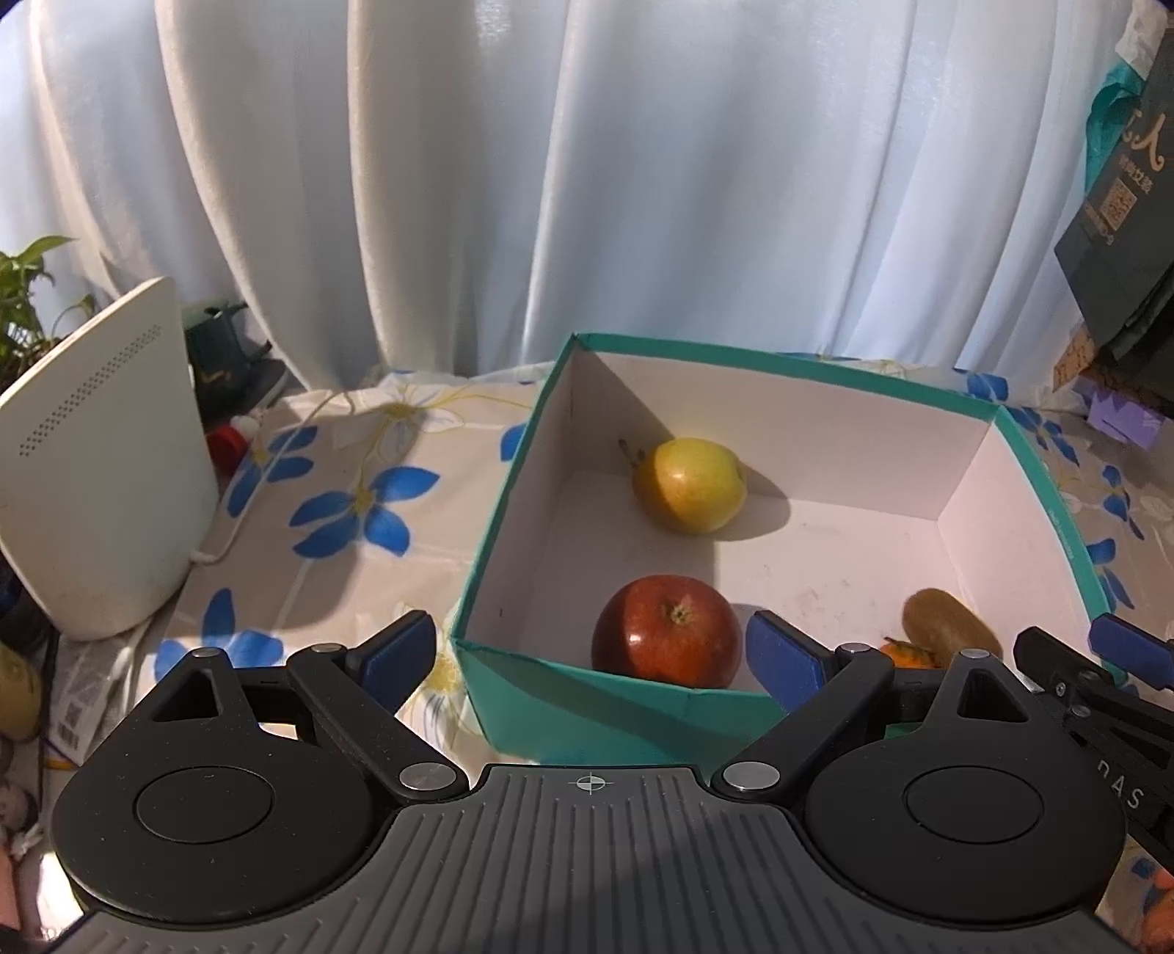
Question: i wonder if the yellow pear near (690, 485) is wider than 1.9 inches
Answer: Yes

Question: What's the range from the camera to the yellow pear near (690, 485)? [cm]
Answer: About 30.6 centimeters from the camera.

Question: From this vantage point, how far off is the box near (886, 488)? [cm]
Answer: Close to 34.1 centimeters.

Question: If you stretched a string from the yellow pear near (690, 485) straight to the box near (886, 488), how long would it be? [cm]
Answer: That's roughly 15.3 centimeters.

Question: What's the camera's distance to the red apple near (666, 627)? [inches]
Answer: The depth is 9.0 inches.

